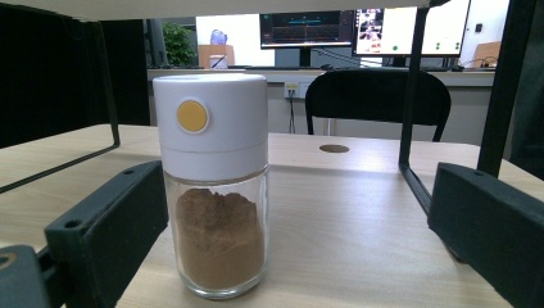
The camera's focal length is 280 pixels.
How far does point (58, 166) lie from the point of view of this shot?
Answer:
38.2 centimeters
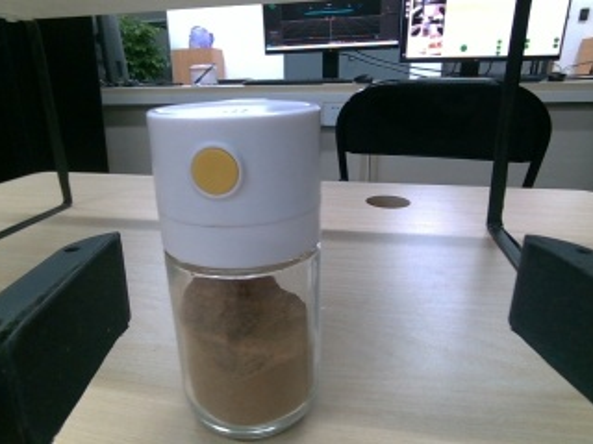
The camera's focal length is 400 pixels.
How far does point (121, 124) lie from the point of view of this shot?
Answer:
167.5 centimeters
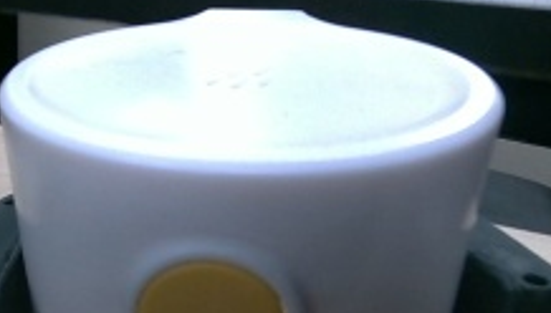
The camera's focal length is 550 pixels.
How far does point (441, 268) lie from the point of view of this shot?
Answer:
6.6 centimeters
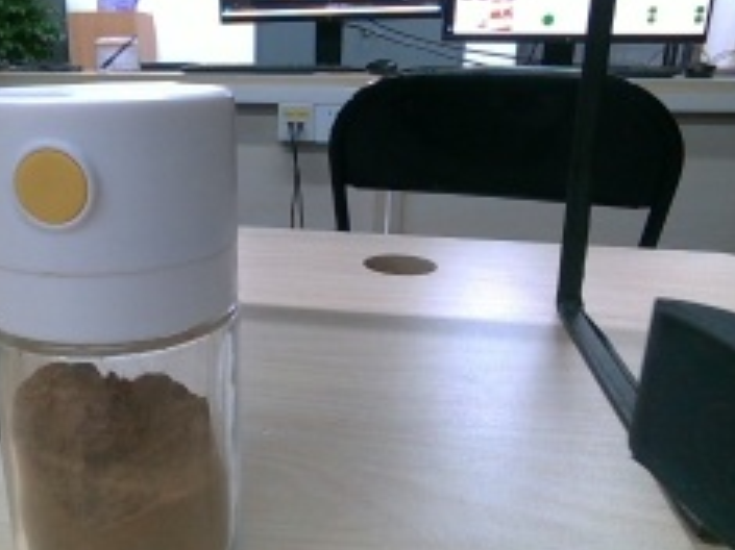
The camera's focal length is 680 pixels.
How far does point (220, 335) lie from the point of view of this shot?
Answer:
15.0 centimeters
